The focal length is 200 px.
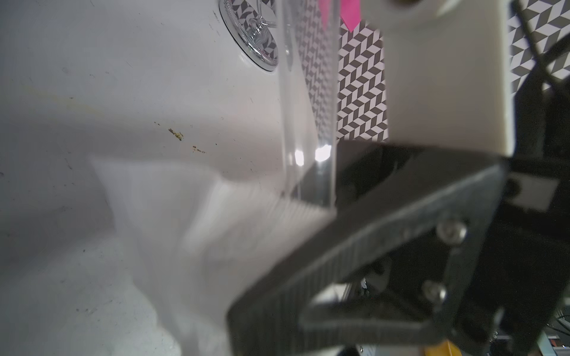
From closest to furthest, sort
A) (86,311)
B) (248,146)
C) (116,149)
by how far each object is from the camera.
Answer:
(86,311) < (116,149) < (248,146)

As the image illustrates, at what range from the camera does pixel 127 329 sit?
0.490 feet

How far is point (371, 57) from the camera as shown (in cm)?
59.8

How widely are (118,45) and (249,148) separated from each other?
0.190 meters

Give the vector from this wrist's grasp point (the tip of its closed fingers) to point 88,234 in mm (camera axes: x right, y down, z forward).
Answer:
(-162, -18, 57)

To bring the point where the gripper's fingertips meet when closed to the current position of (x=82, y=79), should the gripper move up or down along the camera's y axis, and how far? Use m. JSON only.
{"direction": "up", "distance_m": 0.146}

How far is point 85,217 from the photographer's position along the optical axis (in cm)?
15.4

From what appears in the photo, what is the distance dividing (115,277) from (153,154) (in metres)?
0.115

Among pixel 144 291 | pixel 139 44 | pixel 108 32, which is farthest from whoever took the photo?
pixel 139 44

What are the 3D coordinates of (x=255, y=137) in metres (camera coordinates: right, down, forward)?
(-0.083, -0.090, 0.373)

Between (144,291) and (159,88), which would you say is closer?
(144,291)

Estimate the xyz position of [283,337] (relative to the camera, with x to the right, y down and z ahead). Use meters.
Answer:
(-0.005, 0.036, 0.052)

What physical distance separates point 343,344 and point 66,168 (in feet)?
0.740

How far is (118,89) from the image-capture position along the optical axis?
8.19 inches

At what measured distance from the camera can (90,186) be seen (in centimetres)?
16.2

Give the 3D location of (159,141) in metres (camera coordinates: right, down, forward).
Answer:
(-0.158, -0.051, 0.222)

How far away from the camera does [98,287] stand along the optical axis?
146 millimetres

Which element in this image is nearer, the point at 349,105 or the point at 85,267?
the point at 85,267

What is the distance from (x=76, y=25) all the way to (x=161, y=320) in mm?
279

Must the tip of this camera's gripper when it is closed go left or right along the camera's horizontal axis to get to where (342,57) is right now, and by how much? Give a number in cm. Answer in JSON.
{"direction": "right", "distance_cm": 13.2}

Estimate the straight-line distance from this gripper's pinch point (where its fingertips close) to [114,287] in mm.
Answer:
155

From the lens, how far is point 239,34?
0.420 meters

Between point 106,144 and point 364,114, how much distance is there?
0.631 meters

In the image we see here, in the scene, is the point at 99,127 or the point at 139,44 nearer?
the point at 99,127

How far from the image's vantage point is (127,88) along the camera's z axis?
216mm

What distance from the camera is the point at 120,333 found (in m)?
0.146

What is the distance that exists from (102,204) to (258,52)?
0.424 meters
